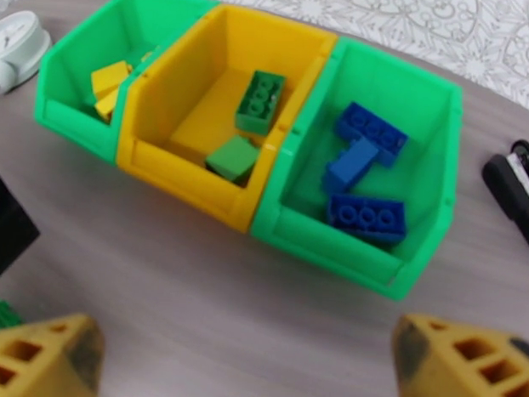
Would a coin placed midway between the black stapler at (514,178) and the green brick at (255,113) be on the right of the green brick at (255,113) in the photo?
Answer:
yes
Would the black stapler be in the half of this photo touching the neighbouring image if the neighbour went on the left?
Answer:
no
